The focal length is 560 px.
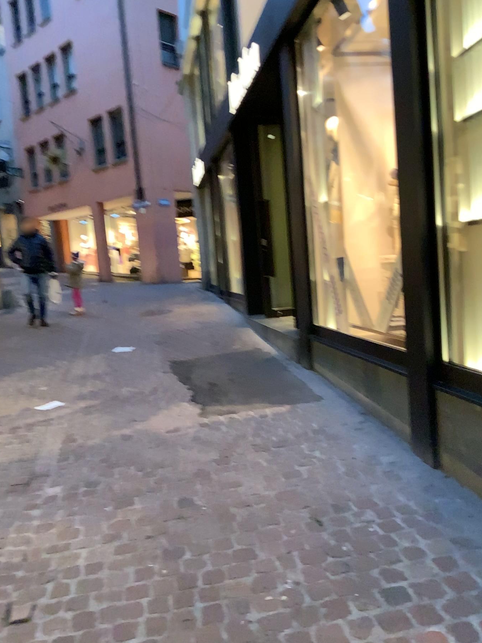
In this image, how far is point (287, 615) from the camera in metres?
1.90

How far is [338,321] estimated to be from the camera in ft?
15.1

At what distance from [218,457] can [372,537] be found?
4.01 ft

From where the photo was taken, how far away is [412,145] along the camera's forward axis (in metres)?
2.78

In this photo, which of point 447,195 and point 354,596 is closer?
point 354,596

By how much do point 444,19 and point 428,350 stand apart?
64.7 inches

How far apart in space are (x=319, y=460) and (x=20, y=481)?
5.64 ft

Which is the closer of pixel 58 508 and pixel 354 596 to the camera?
pixel 354 596

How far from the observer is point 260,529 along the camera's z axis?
2473 millimetres

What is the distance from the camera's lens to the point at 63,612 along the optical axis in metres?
2.01

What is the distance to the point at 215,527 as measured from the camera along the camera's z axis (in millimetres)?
2531

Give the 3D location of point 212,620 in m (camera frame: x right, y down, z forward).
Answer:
(-0.10, 1.01, 1.91)

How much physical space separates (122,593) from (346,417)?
7.09ft

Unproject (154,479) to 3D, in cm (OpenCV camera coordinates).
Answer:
(-48, 87, 311)

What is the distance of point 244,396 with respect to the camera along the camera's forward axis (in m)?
4.45

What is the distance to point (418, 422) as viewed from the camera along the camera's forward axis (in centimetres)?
289

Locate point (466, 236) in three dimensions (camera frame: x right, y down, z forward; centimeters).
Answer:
(110, -42, 277)

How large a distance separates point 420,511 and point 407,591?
0.60 m

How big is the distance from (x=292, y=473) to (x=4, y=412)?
113 inches

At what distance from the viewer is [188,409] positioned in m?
4.30
